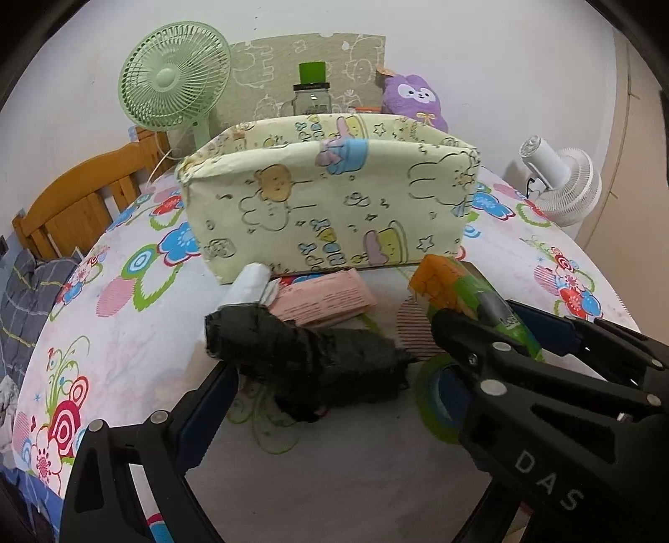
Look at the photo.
[request] How far is the spot at (347, 376) from me, looking through this camera? Reply in plain English.
[reply] Maybe 11.2 centimetres.
[request] How far is the spot at (178, 305) from me, looking through this camera? Reply in plain English.
[reply] Maybe 17.5 centimetres.
[request] How far is the spot at (199, 434) from me, looking through this camera? Reply in plain English.
[reply] Maybe 6.9 centimetres.
[request] How far is the spot at (440, 410) from me, looking through this camera? Reply in plain English.
[reply] Maybe 11.9 centimetres.
[request] How far is the spot at (417, 411) from me, looking through this camera? Reply in plain English.
[reply] Maybe 12.0 centimetres.
